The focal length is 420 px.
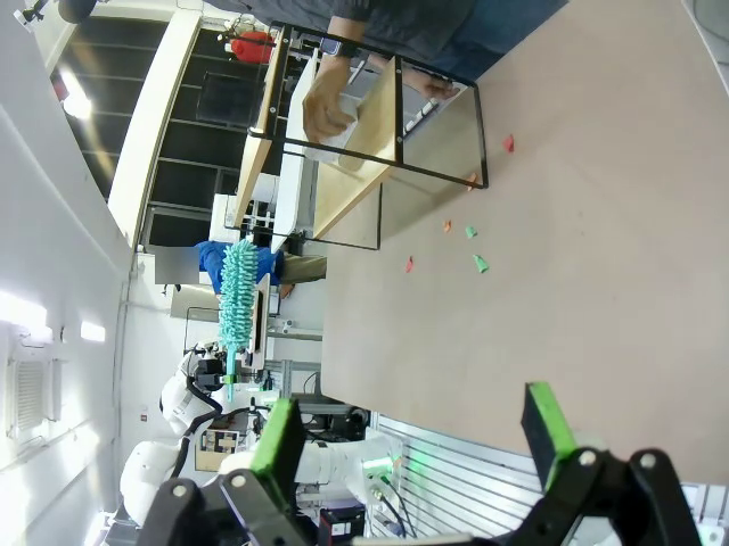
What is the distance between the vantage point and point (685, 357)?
27.0 centimetres

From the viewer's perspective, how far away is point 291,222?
1.904 meters

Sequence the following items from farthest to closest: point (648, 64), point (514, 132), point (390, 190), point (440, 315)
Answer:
point (390, 190), point (440, 315), point (514, 132), point (648, 64)

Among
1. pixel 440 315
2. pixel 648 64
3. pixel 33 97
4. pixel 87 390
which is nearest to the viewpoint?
pixel 648 64

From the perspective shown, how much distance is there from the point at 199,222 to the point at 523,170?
5603mm

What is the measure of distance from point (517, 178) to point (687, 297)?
29.2cm

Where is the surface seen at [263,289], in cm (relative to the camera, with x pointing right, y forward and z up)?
(-53.3, 232.0, -2.2)

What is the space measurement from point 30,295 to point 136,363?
2834mm

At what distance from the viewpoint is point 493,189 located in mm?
562

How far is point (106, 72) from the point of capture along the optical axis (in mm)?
4625

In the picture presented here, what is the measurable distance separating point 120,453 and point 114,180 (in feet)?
12.014

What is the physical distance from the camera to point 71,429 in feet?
9.952

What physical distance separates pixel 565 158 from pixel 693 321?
0.808 feet

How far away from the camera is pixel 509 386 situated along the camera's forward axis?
48.7 cm

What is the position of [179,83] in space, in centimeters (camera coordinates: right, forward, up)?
(-257.1, 513.1, 292.2)

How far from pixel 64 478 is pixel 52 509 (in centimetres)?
38.2

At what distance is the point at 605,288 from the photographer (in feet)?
1.210

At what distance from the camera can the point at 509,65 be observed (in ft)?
1.753

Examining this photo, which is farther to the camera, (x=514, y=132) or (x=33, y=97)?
(x=33, y=97)

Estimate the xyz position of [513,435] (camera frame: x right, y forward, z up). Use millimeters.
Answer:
(193, 467, -185)

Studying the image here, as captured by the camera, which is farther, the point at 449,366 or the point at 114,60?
the point at 114,60

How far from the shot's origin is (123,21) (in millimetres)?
4567

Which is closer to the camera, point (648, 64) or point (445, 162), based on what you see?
point (648, 64)
